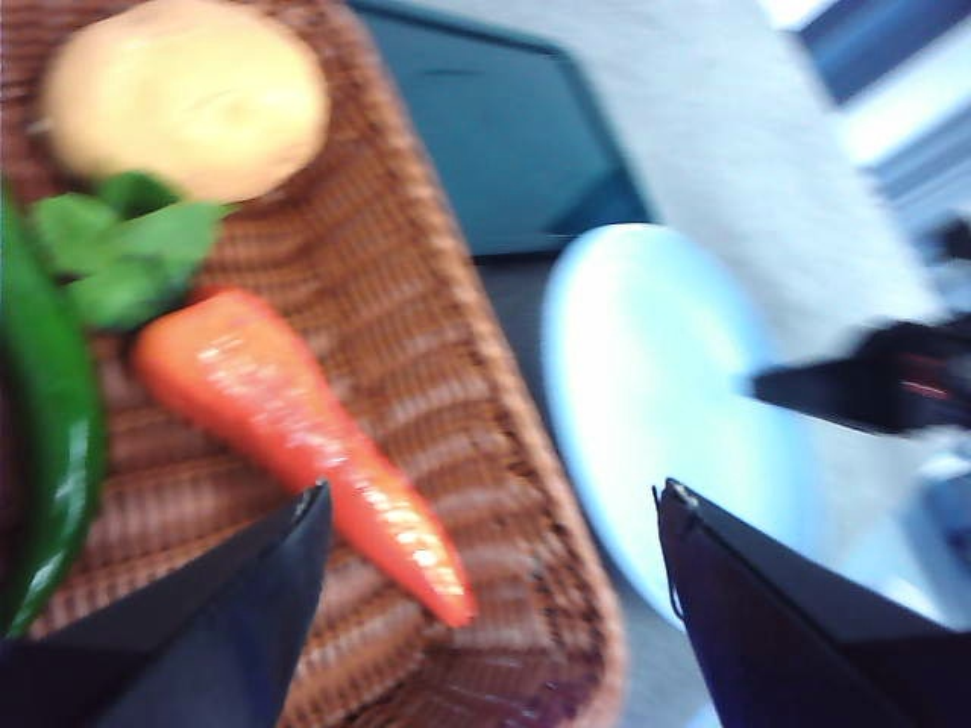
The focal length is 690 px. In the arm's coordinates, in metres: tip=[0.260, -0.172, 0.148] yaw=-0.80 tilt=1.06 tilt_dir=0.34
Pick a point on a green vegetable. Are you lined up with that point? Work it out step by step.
Green vegetable: pixel (44, 442)
Going straight down, the gripper lands at: (243, 648)
Offset right in the image ≈ -0.071 m
Offset up in the image ≈ 0.041 m
Image right, in the arm's axes = (cos(yaw), sin(yaw)) = (cos(-0.80), sin(-0.80)) = (0.697, -0.717)
Image up, in the arm's axes = (-sin(yaw), cos(yaw)) = (0.717, 0.697)
Move = offset right · image right + offset up · image up = -0.071 · (0.697, -0.717) + 0.041 · (0.717, 0.697) = (-0.020, 0.079) m
Target = tip + move = (0.260, -0.172) + (-0.020, 0.079) = (0.240, -0.093) m
Length of the move = √((-0.020)² + 0.079²) = 0.081 m
Lined up (within 0.02 m)? 0.081 ≥ 0.02, so no
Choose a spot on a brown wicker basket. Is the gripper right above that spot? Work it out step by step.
Brown wicker basket: pixel (510, 457)
Going straight down, the gripper lands at: (243, 648)
Offset right in the image ≈ 0.066 m
Offset up in the image ≈ 0.062 m
Image right, in the arm's axes = (cos(yaw), sin(yaw)) = (cos(-0.80), sin(-0.80)) = (0.697, -0.717)
Image up, in the arm's axes = (-sin(yaw), cos(yaw)) = (0.717, 0.697)
Move = offset right · image right + offset up · image up = 0.066 · (0.697, -0.717) + 0.062 · (0.717, 0.697) = (0.090, -0.004) m
Target = tip + move = (0.260, -0.172) + (0.090, -0.004) = (0.350, -0.176) m
Length of the move = √(0.090² + (-0.004)²) = 0.090 m
Lined up (within 0.02 m)? 0.090 ≥ 0.02, so no
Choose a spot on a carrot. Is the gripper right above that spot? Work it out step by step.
Carrot: pixel (290, 425)
Going straight down, the gripper lands at: (243, 648)
Offset right in the image ≈ -0.010 m (measured parallel to the ground, though from here the point appears right of the landing spot)
Offset up in the image ≈ 0.060 m
Image right, in the arm's axes = (cos(yaw), sin(yaw)) = (cos(-0.80), sin(-0.80)) = (0.697, -0.717)
Image up, in the arm's axes = (-sin(yaw), cos(yaw)) = (0.717, 0.697)
Move = offset right · image right + offset up · image up = -0.010 · (0.697, -0.717) + 0.060 · (0.717, 0.697) = (0.036, 0.049) m
Target = tip + move = (0.260, -0.172) + (0.036, 0.049) = (0.296, -0.123) m
Length of the move = √(0.036² + 0.049²) = 0.061 m
Lined up (within 0.02 m)? 0.061 ≥ 0.02, so no
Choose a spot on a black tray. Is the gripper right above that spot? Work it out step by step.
Black tray: pixel (501, 137)
Going straight down, the gripper lands at: (243, 648)
Offset right in the image ≈ 0.098 m
Offset up in the image ≈ 0.301 m
Image right, in the arm's axes = (cos(yaw), sin(yaw)) = (cos(-0.80), sin(-0.80)) = (0.697, -0.717)
Image up, in the arm's axes = (-sin(yaw), cos(yaw)) = (0.717, 0.697)
Move = offset right · image right + offset up · image up = 0.098 · (0.697, -0.717) + 0.301 · (0.717, 0.697) = (0.284, 0.140) m
Target = tip + move = (0.260, -0.172) + (0.284, 0.140) = (0.544, -0.032) m
Length of the move = √(0.284² + 0.140²) = 0.317 m
Lined up (within 0.02 m)? 0.317 ≥ 0.02, so no
